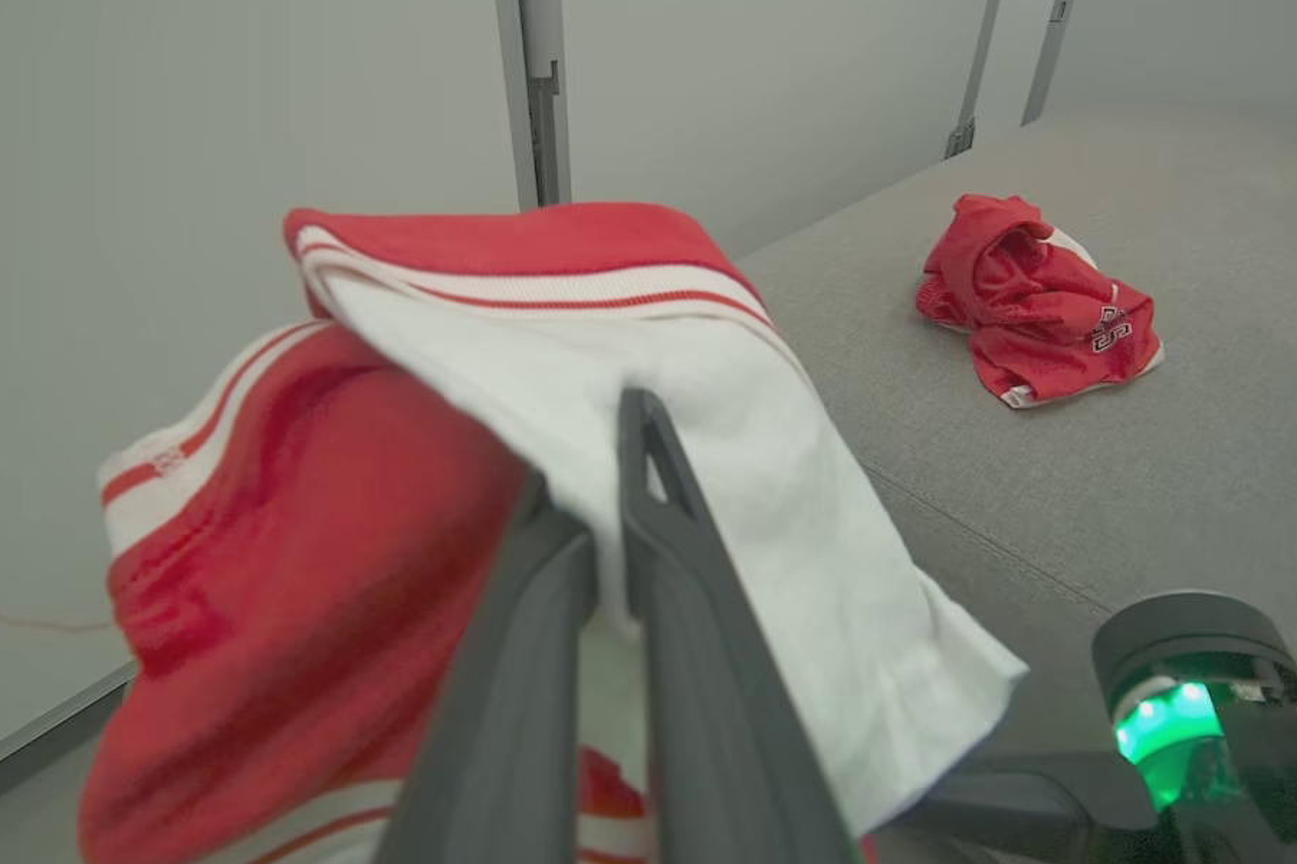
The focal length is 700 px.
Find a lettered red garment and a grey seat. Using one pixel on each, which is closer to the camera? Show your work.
Lettered red garment: pixel (1060, 322), depth ≈ 44.8 cm
Grey seat: pixel (1244, 473), depth ≈ 40.1 cm
Comparison: 40.1 < 44.8
Answer: grey seat
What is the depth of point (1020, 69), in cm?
139.0
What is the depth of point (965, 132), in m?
1.50
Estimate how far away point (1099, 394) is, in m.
0.46
